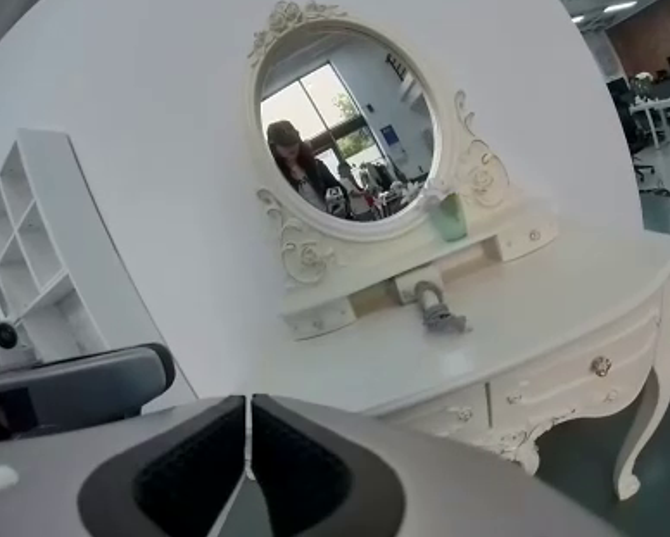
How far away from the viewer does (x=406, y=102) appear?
26.08 inches

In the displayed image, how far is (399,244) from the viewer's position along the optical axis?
2.359ft

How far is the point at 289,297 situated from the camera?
74.9 cm

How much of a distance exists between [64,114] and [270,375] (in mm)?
1389

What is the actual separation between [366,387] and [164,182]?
83.7cm

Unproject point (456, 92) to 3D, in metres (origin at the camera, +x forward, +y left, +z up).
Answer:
(0.607, -0.336, 0.435)

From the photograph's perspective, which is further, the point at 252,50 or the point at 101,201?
the point at 101,201

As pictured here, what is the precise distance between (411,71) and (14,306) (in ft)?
6.320

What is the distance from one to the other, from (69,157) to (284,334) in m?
1.149

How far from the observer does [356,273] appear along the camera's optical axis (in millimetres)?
730

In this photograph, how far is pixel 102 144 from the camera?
2.239 feet

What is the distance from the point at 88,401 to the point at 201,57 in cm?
91.1

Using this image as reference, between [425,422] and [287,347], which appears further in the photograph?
[287,347]

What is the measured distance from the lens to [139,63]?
0.587 meters

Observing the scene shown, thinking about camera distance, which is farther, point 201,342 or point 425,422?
point 201,342

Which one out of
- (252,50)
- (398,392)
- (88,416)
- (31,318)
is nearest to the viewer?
(88,416)

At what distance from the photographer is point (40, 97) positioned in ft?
1.970

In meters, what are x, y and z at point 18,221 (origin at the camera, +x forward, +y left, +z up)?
(0.546, 1.264, 0.205)

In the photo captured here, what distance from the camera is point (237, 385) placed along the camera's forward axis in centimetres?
94.1

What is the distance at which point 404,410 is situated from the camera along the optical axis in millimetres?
378

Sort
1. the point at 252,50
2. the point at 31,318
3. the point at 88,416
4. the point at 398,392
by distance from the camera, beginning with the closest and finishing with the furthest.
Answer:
the point at 88,416, the point at 398,392, the point at 252,50, the point at 31,318

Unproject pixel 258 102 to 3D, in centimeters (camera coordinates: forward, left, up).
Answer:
(62.6, 18.5, 46.1)

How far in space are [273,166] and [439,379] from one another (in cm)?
60.5
